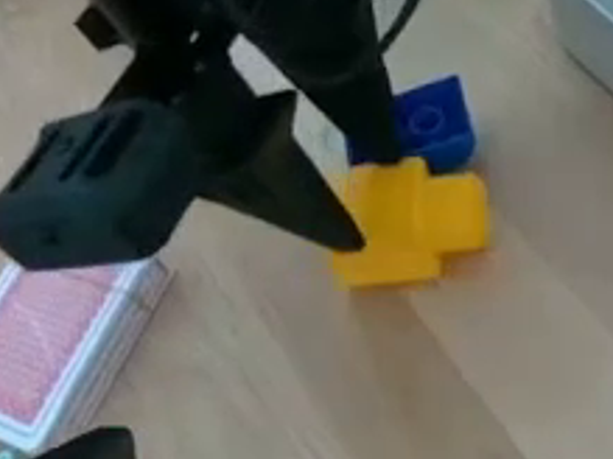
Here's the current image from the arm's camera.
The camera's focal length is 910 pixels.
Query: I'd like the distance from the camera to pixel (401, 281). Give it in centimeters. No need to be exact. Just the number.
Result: 32
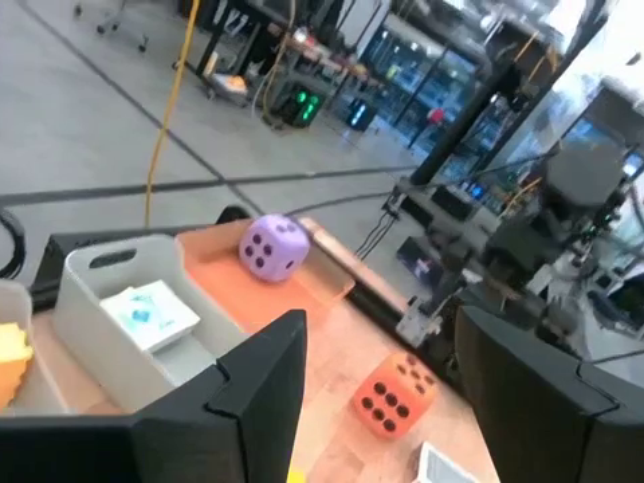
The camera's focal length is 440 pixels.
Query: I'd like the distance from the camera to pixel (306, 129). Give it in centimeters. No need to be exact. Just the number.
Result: 513
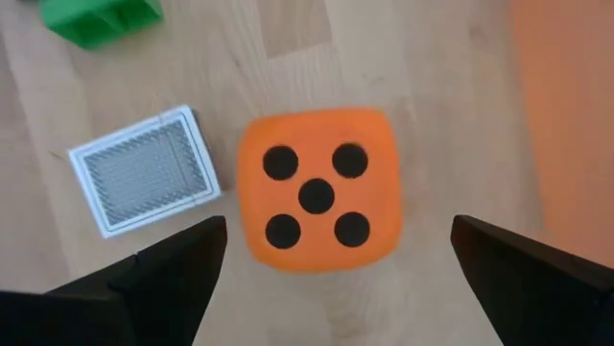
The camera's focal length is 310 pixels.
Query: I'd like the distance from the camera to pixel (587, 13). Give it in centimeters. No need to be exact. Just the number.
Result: 21
